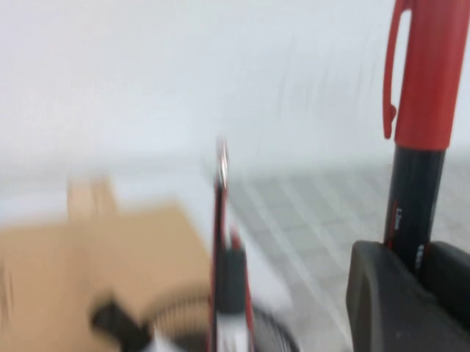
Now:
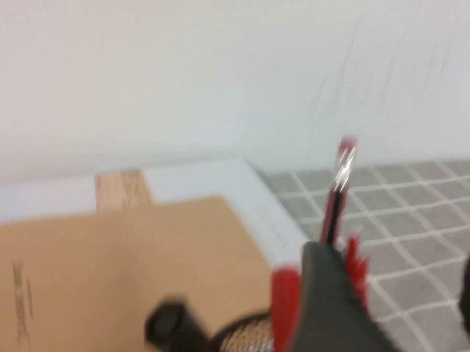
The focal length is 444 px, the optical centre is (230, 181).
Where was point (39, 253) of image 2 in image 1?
[17, 256]
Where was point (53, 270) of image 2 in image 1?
[30, 270]
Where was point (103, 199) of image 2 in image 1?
[75, 208]
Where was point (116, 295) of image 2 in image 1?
[86, 290]
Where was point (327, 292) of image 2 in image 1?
on the gripper
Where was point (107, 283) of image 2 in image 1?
[78, 280]
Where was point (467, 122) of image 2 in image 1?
hidden
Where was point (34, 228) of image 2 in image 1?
[12, 235]
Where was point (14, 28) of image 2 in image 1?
out of view
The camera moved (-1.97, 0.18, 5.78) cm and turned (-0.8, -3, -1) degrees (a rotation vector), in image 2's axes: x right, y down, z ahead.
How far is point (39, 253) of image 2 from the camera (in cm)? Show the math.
Same point in image 1: (17, 256)
Lens distortion: small
With the camera's turn undone = (17, 256) rotated by (0.8, 3, 1) degrees = (44, 245)
Shift in y = 245 - 253 = -8 px, too small to triangulate
Depth ≈ 34.1 cm
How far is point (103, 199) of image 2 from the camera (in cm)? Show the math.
Same point in image 1: (75, 208)
Lens distortion: small
With the camera's turn undone = (75, 208) rotated by (0.8, 3, 1) degrees = (100, 199)
Shift in x = 100 - 103 = -3 px, too small to triangulate
Depth ≈ 41.3 cm
